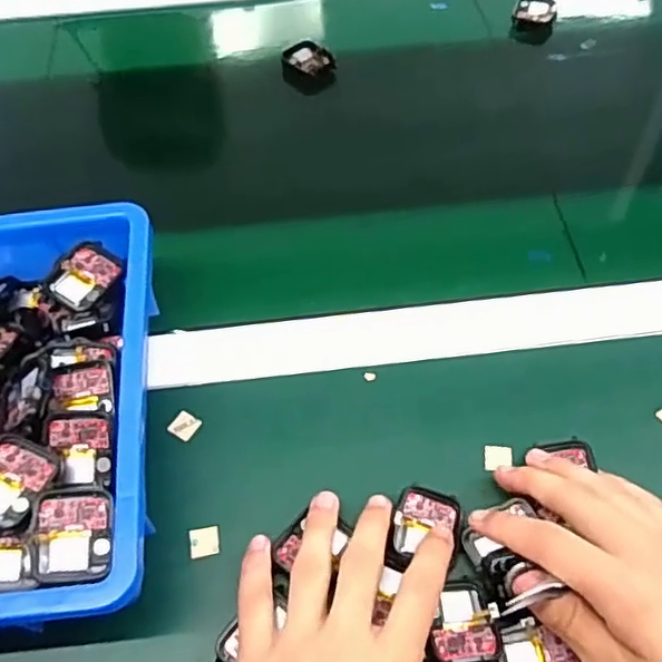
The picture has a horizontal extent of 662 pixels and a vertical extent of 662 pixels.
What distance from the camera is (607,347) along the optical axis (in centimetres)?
43.1

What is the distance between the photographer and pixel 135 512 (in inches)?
12.67

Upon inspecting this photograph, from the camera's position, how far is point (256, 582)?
337 mm

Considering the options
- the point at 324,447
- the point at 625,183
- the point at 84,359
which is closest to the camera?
the point at 84,359

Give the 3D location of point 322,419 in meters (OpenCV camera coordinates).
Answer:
(-0.005, 0.058, 0.435)

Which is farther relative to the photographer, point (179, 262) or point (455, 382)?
point (179, 262)

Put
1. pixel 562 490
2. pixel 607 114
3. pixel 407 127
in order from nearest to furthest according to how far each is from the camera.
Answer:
pixel 562 490
pixel 407 127
pixel 607 114

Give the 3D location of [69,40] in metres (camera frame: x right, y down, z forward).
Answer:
(-0.419, -0.465, 1.125)

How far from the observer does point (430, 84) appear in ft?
2.313

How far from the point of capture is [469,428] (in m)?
0.435

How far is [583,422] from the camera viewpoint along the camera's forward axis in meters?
0.419

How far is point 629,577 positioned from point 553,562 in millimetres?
33

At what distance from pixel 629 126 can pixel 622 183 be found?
0.342ft

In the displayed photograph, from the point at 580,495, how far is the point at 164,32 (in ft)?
2.710

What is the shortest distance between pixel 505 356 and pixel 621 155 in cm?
60.9

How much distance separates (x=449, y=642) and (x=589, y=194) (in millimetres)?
808

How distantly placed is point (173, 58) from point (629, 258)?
0.694m

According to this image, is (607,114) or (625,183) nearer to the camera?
(607,114)

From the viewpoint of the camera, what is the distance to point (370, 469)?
1.392 ft

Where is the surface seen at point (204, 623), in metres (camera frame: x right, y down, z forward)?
(-0.067, 0.154, 0.350)

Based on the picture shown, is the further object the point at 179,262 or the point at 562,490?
the point at 179,262

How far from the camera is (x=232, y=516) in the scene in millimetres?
386

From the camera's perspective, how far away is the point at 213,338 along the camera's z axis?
55.3 cm
